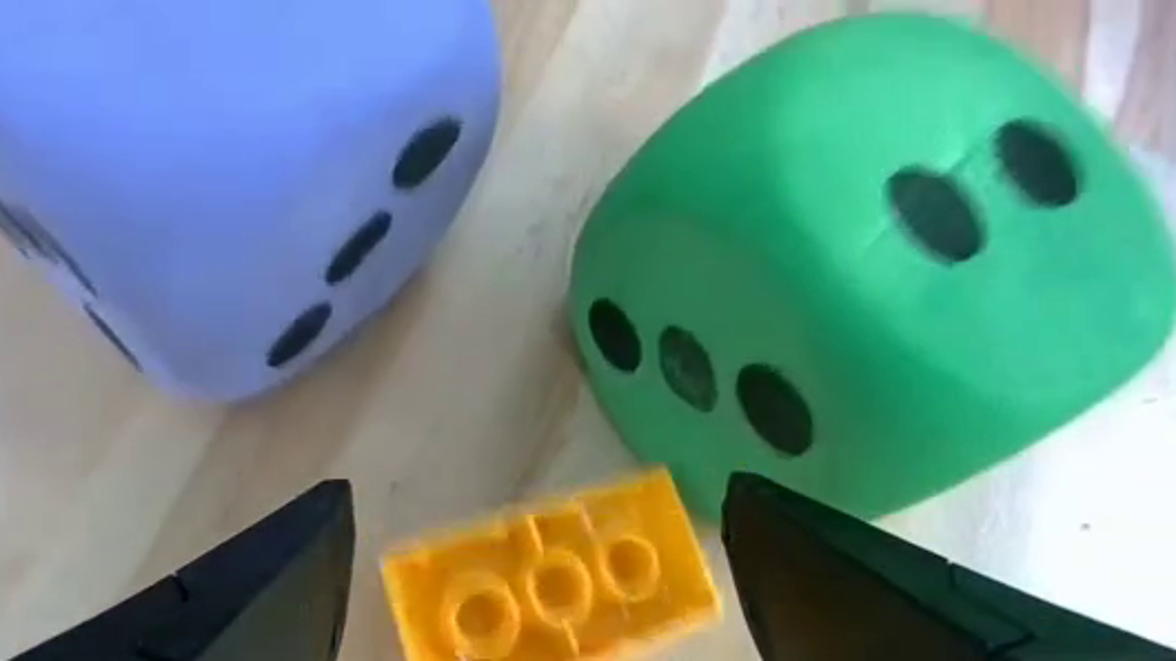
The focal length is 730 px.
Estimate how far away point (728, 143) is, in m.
0.11
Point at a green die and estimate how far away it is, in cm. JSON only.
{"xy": [877, 280], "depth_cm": 10.5}
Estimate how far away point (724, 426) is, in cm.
13.3
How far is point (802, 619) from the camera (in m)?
0.09
